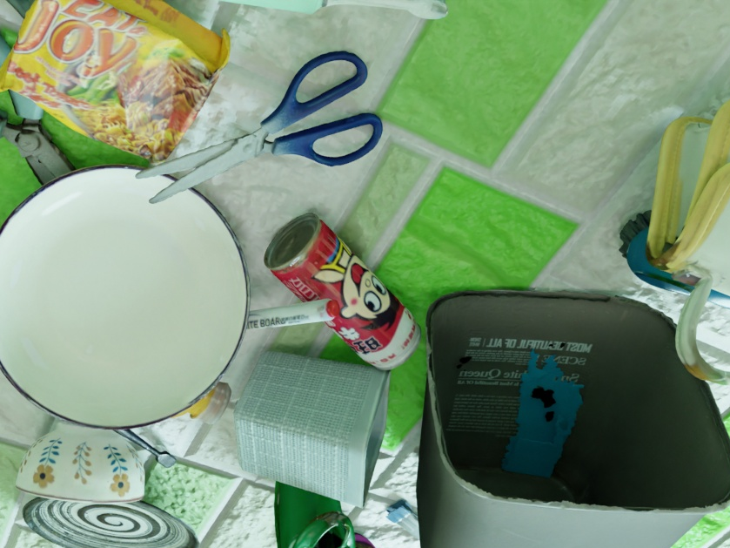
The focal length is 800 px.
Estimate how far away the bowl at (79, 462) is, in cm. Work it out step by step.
Endpoints: (22, 459), (145, 481)
Actual size: about 11.2 cm
Apparent size = sqrt((145 - 22)^2 + (481 - 459)^2) = 125 px
Depth = focal length * actual size / apparent size = 800 * 11.2 / 125 = 71.7 cm
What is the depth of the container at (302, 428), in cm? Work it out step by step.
Endpoints: (236, 401), (381, 443)
Actual size: about 12.5 cm
Apparent size = sqrt((381 - 236)^2 + (443 - 401)^2) = 151 px
Depth = focal length * actual size / apparent size = 800 * 12.5 / 151 = 66.2 cm
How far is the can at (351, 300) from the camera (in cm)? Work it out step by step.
Endpoints: (278, 230), (407, 359)
Actual size: about 14.0 cm
Apparent size = sqrt((407 - 278)^2 + (359 - 230)^2) = 182 px
Depth = focal length * actual size / apparent size = 800 * 14.0 / 182 = 61.5 cm
